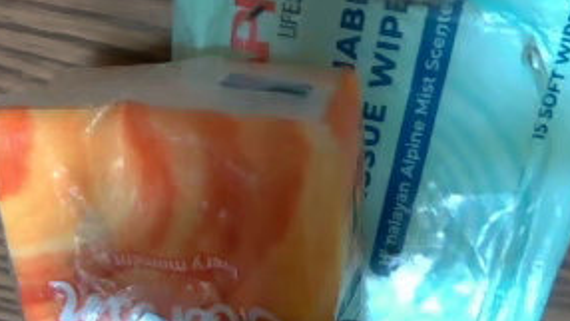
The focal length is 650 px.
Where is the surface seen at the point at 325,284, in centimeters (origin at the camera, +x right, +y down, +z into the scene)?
(0.5, 1.6, 8.7)

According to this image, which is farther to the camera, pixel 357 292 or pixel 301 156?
pixel 357 292

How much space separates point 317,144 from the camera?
8.1cm

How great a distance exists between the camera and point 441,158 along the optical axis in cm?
10.1

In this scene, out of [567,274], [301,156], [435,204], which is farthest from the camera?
[567,274]

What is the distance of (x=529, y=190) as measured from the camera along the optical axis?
0.102m

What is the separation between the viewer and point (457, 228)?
0.346ft

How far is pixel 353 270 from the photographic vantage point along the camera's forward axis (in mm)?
106

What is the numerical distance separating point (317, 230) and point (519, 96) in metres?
0.038

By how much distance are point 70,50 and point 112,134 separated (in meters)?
0.046

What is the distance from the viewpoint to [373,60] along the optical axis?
0.098m

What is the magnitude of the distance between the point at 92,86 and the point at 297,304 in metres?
0.048

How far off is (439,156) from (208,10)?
0.042m

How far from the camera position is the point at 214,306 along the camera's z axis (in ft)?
0.295

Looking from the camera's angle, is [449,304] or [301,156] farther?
[449,304]

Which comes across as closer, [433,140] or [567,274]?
[433,140]

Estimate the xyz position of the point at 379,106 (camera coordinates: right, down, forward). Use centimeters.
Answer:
(1.5, -0.8, 10.0)

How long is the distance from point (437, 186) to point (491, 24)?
2.6 cm

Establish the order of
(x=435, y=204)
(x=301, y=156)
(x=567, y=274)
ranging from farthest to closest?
(x=567, y=274) → (x=435, y=204) → (x=301, y=156)

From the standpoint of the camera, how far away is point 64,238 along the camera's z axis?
0.313ft

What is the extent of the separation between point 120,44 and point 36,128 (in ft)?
0.122

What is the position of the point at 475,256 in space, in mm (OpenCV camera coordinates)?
(31, 16, 107)

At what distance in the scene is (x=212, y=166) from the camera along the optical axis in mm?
84
